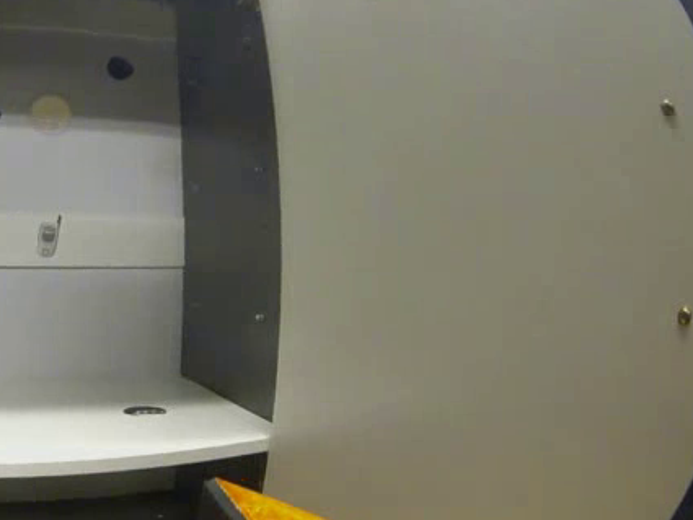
(1) Which of the cabinet door at x=493, y=227 or point x=185, y=74 is the shorter distance from the camera?
[A] the cabinet door at x=493, y=227
[B] point x=185, y=74
Solution: [A] the cabinet door at x=493, y=227
(2) Depth of point x=273, y=453 from the viewer?
[A] 445 mm
[B] 628 mm
Solution: [A] 445 mm
(3) Point x=315, y=403 is how far from the camera?
[A] 806 mm
[B] 411 mm
Solution: [B] 411 mm
(4) Which is more close to camera, point x=388, y=82 or point x=2, y=194?
[A] point x=388, y=82
[B] point x=2, y=194
Solution: [A] point x=388, y=82
(5) Point x=364, y=471 is how far from the camera?
[A] 236 mm
[B] 358 mm
Solution: [B] 358 mm
(6) Compute the depth of point x=362, y=334 in camera coordinates.
[A] 377 mm
[B] 1572 mm
[C] 184 mm
[D] 769 mm
Solution: [A] 377 mm
